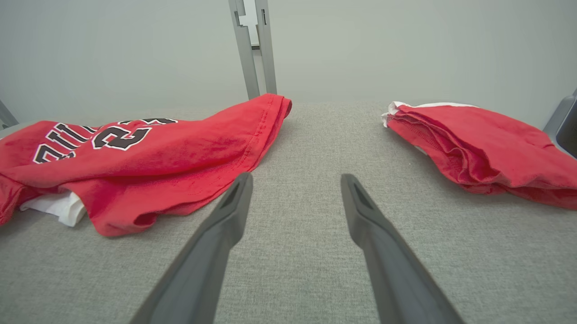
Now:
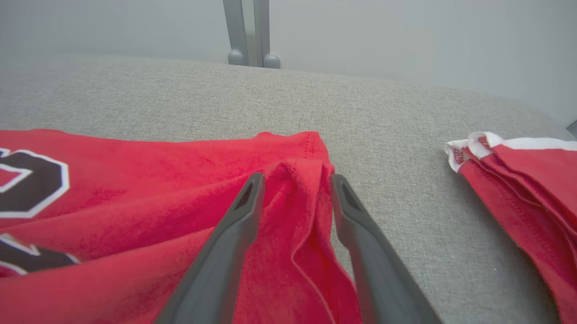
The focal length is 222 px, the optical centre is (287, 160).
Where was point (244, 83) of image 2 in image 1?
hidden
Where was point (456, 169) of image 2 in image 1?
[386, 126]
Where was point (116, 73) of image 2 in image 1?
[187, 112]
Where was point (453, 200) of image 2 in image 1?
[386, 141]
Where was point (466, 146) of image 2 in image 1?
[388, 113]
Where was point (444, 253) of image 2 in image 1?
[378, 159]
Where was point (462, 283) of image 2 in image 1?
[387, 169]
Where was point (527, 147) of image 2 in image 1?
[423, 106]
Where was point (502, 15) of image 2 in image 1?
[444, 54]
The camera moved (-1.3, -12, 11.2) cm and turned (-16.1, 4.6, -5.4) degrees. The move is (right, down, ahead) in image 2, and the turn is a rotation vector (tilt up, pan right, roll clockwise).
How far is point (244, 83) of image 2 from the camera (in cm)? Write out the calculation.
Match in image 1: hidden, so can't triangulate
Depth ≈ 23.7 cm
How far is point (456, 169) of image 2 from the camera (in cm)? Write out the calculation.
Match in image 1: (386, 126)
Lens distortion: small
Corrected for the turn = (386, 126) rotated by (16.1, -4.6, 5.4) degrees = (378, 69)
Shift in y = 69 - 169 = -100 px
Pixels from centre = 69 - 160 = -91 px
Depth = (focal length · move down - pixels from centre · move ahead) / shift = (222 · (-12) - (-91) · 11.2) / (-100) = (-2664 - (-1019.2)) / (-100) = -1644.8 / (-100) = 16.4 cm
